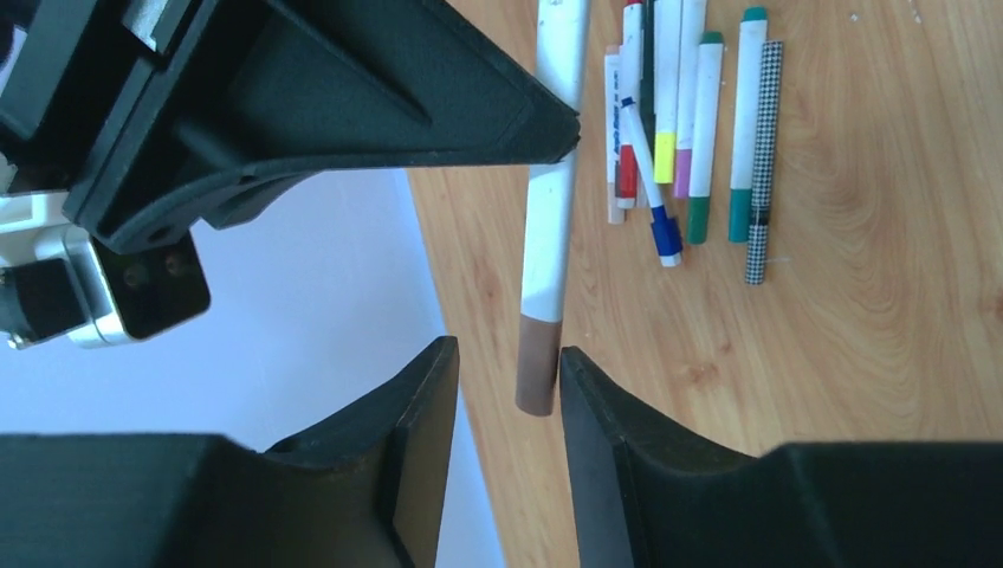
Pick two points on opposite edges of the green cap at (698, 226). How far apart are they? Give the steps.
True span: about 2.9 cm
Edge pixels: (698, 198), (698, 244)
Apparent span = 244 - 198 = 46 px
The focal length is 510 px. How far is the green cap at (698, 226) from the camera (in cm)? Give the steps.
Depth = focal length * true span / apparent span = 510 * 2.9 / 46 = 32.2 cm
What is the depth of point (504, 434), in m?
0.622
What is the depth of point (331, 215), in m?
0.700
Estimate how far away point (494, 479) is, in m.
0.671
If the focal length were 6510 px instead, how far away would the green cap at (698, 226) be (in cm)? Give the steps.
Depth = focal length * true span / apparent span = 6510 * 2.9 / 46 = 410.4 cm
